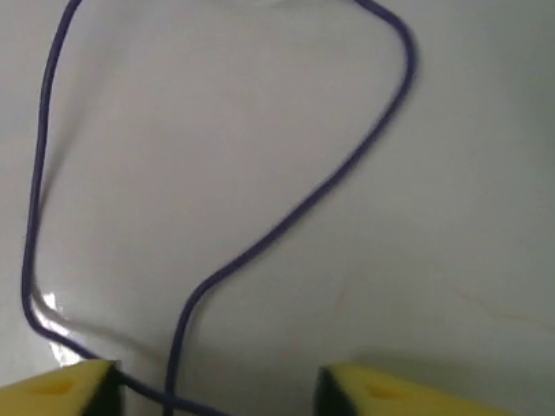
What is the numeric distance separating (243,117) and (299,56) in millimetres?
16

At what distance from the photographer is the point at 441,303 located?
9.9 centimetres

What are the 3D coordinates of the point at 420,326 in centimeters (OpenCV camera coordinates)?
(2.5, 2.1, 9.9)

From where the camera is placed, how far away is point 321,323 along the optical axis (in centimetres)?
10.0

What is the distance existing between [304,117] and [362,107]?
1.1 centimetres

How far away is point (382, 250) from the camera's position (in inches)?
3.96

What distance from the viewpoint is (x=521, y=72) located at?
0.335 feet

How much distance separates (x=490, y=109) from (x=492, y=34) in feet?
0.047

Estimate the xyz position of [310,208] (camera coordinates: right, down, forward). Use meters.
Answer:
(0.006, 0.000, 0.102)

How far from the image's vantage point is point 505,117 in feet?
0.333

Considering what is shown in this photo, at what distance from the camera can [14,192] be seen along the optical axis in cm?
10.8

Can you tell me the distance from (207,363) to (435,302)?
1.68 inches

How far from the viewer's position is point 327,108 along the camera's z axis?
0.104 metres

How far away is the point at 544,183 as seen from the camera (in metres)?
0.100

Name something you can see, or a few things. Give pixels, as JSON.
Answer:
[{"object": "dark purple wire", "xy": [41, 141]}]
